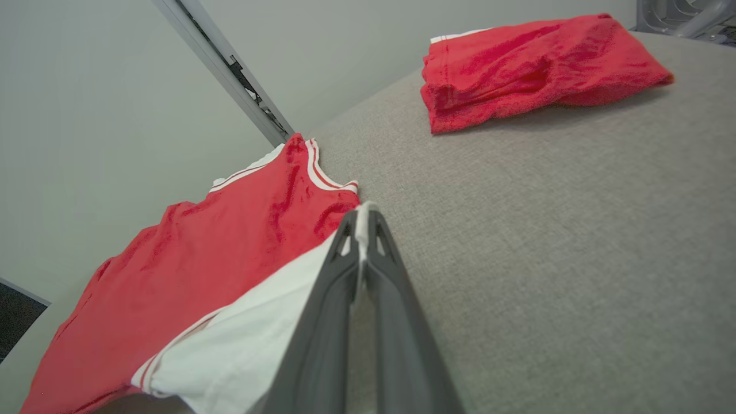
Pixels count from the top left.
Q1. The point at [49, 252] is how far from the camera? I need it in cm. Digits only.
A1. 81.0

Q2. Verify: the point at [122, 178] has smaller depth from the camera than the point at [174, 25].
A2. no

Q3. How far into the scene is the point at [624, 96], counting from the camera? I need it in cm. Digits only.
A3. 18.5

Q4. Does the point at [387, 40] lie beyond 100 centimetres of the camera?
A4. no

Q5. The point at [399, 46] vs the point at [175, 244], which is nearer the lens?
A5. point at [175, 244]

